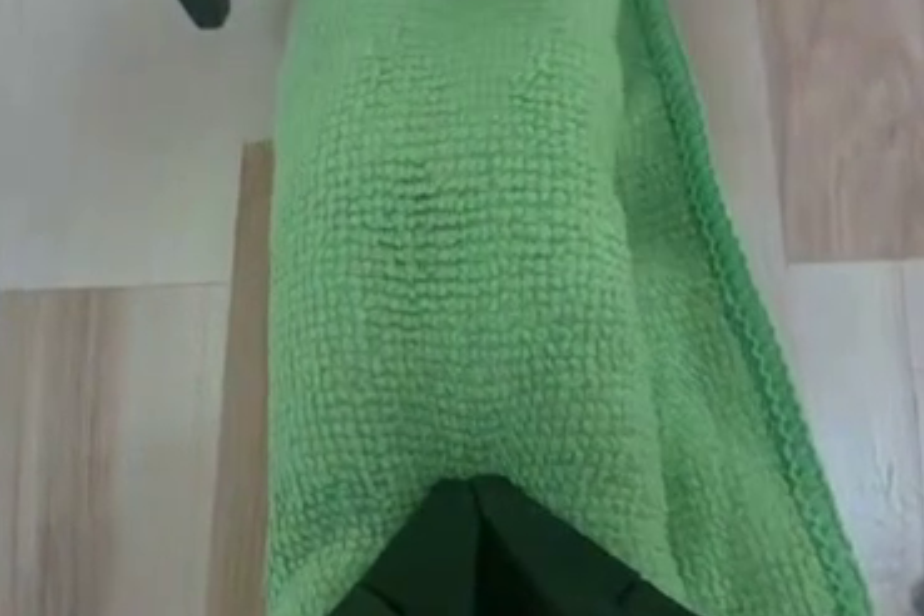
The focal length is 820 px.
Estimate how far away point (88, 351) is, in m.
0.114
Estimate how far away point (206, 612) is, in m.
0.104
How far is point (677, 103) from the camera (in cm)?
11.3
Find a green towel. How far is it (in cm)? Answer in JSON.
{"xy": [524, 329], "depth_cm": 10.2}
